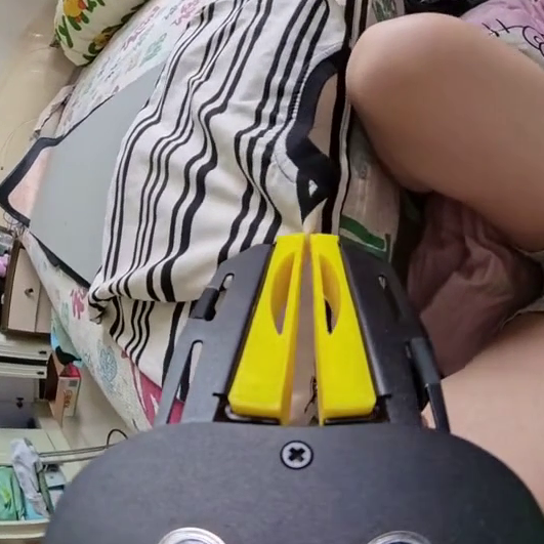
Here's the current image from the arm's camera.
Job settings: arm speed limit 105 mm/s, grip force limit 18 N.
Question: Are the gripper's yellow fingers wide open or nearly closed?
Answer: The yellow fingers are nearly closed, with their tips close together.

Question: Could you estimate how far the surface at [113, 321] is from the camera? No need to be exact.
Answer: about 35cm

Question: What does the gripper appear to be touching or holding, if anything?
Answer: Its fingertips are at the edge of the striped fabric, but it's not clear whether they are gripping it.

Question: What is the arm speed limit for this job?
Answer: 105 mm/s

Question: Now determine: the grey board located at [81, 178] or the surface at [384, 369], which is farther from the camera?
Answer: the grey board located at [81, 178]

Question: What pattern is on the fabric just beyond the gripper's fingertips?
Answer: It has black stripes on a white background.

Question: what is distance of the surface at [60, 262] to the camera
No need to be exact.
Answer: about 57cm

